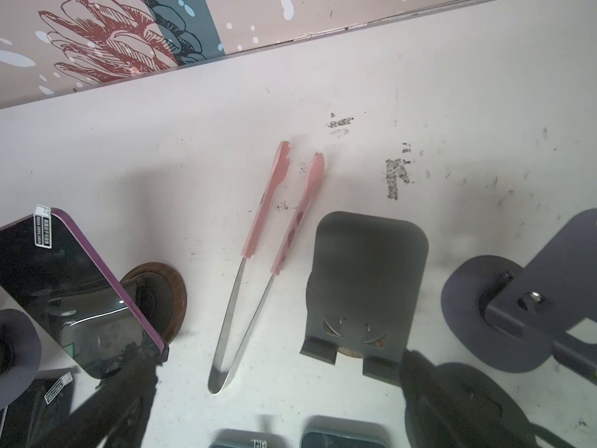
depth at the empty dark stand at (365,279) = 167 millimeters
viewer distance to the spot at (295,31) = 383 millimeters
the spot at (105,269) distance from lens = 183 millimeters
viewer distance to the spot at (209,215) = 293 millimeters
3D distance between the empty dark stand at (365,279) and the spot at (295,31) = 381 millimeters
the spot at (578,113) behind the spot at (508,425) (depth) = 79 millimeters
